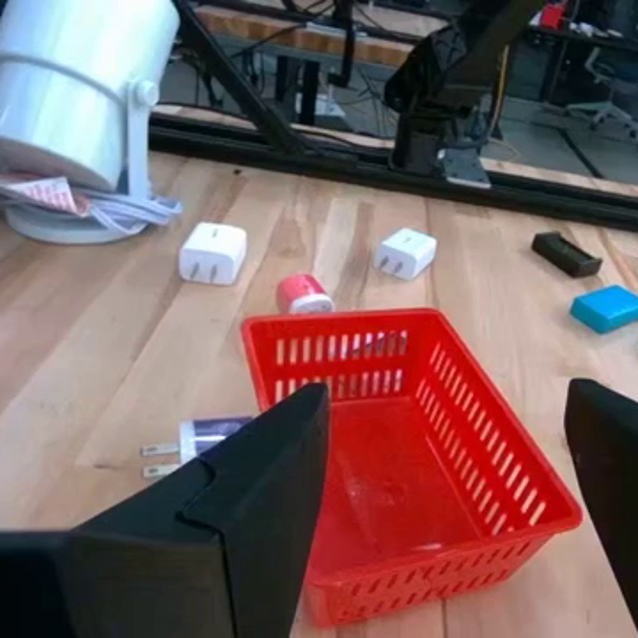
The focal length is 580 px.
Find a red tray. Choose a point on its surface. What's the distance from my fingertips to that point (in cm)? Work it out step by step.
Where the fingertips would meet: at (463, 412), depth ≈ 10.9 cm
Red tray: at (447, 497), depth ≈ 29.1 cm
Ahead = object depth - fingertip depth = 29.1 - 10.9 = 18.2 cm
Right of the fingertips ≈ 1.0 cm
Down from the fingertips ≈ 7.4 cm
Total distance = √(ahead² + right² + down²) = √(18.2² + 1.0² + 7.4²) = 19.7 cm
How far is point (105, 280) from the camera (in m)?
0.401
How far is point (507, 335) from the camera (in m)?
0.436
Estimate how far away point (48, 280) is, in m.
0.389
